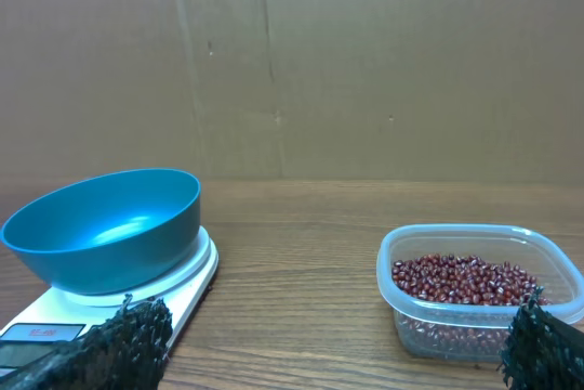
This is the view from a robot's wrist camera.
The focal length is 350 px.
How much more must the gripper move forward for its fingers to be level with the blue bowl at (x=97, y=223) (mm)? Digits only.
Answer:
274
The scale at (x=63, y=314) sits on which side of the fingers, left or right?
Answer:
left
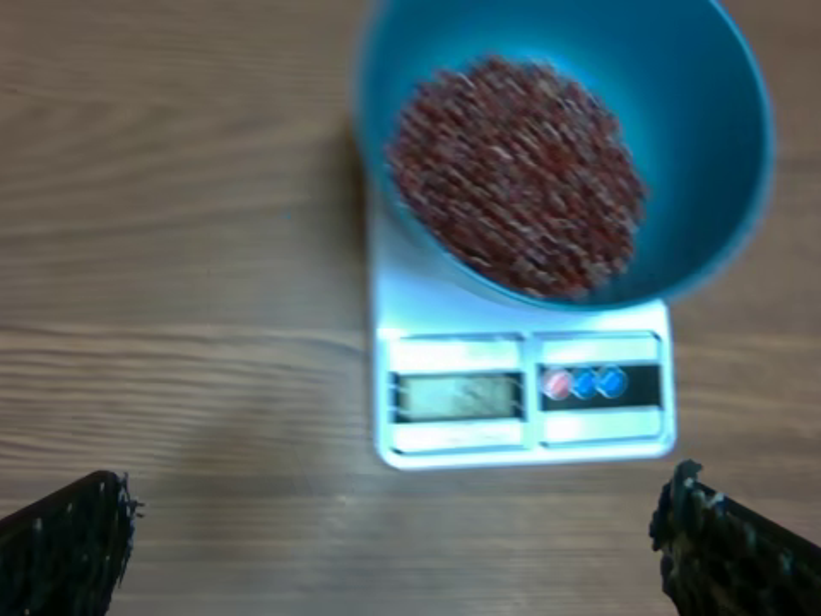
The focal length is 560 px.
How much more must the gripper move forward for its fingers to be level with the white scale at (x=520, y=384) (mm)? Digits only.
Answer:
161
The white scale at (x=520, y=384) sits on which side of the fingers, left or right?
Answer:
right
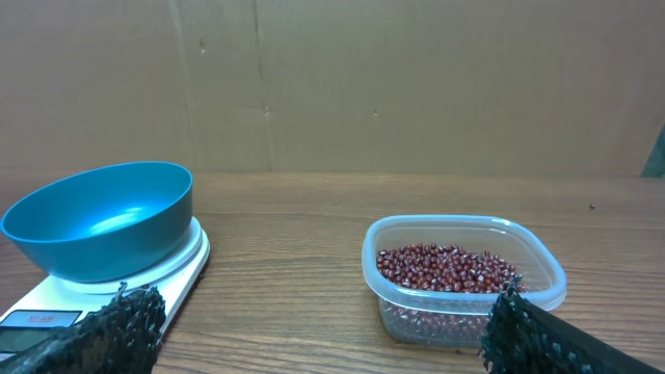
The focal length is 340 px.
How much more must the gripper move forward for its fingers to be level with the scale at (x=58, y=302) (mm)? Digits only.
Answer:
169
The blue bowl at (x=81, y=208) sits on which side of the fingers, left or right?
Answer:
left
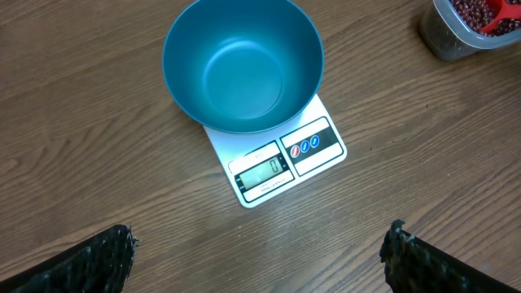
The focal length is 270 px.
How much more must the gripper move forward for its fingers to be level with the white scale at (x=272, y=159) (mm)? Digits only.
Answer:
222
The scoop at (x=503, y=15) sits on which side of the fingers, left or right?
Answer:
right
